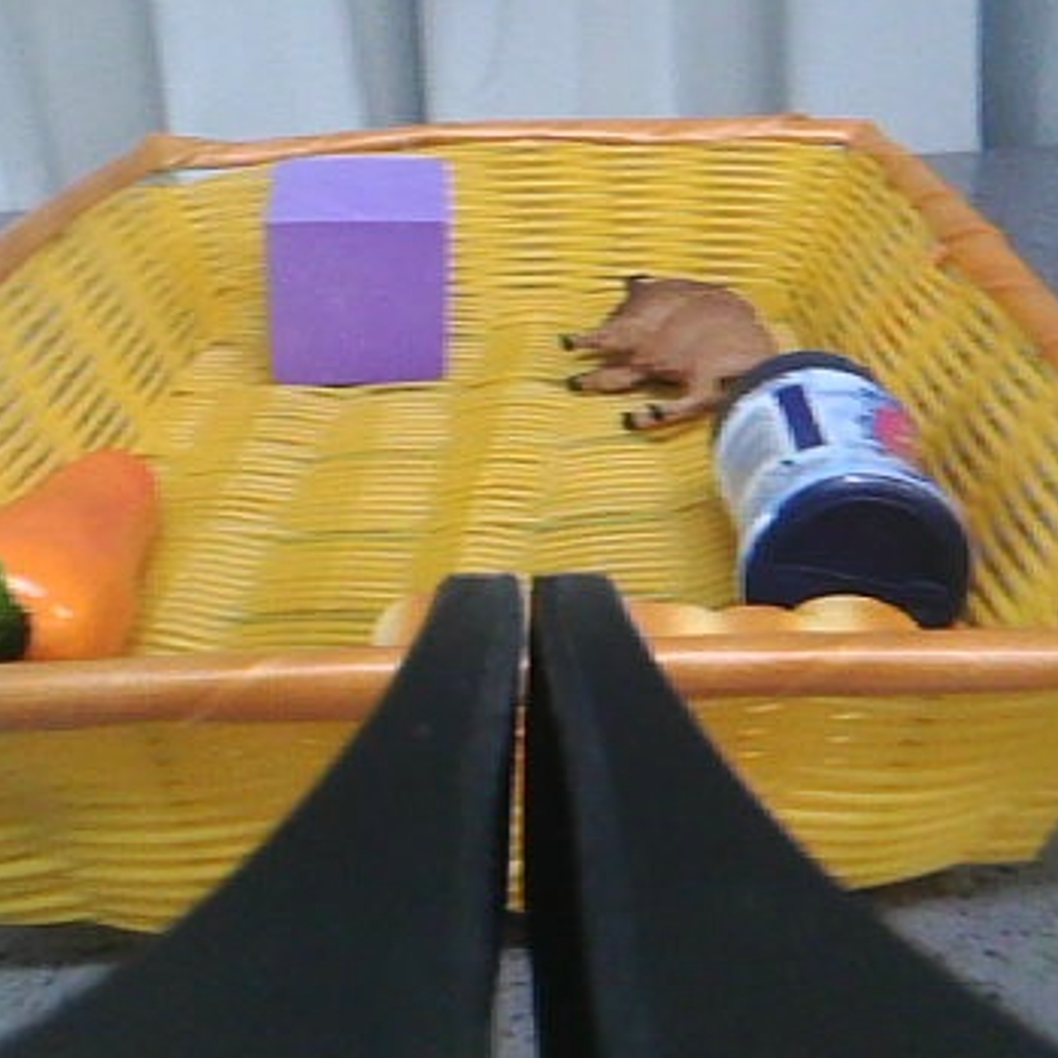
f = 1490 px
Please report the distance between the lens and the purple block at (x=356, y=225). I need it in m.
0.475
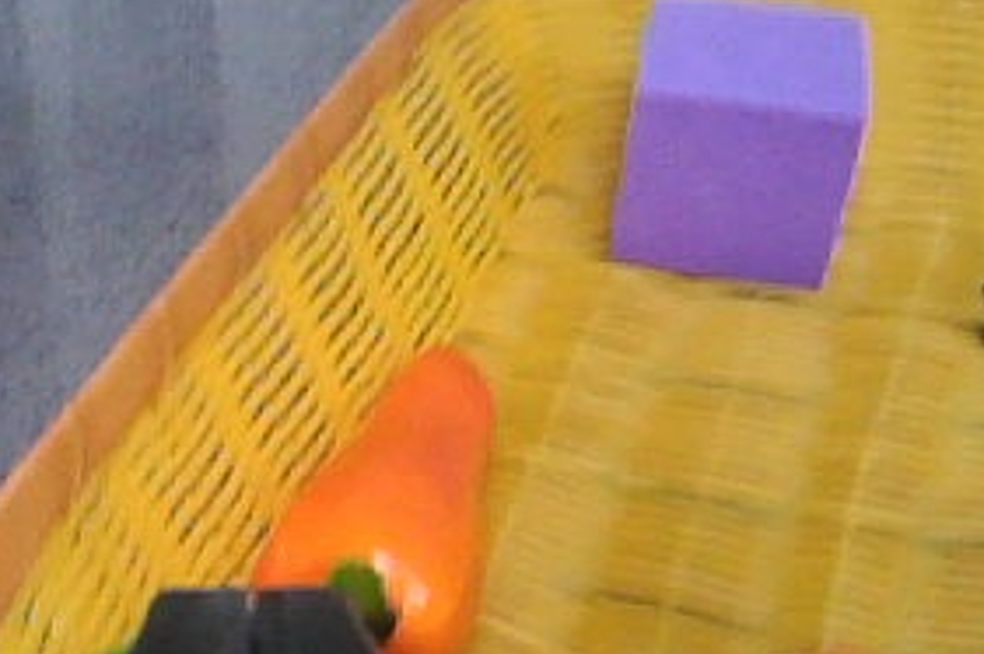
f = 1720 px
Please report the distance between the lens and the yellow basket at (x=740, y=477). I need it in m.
0.418
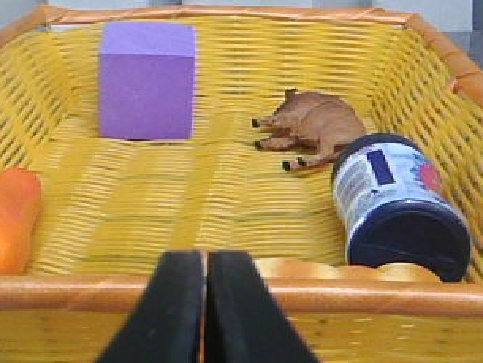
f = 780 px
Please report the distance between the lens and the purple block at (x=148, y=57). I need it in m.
0.475
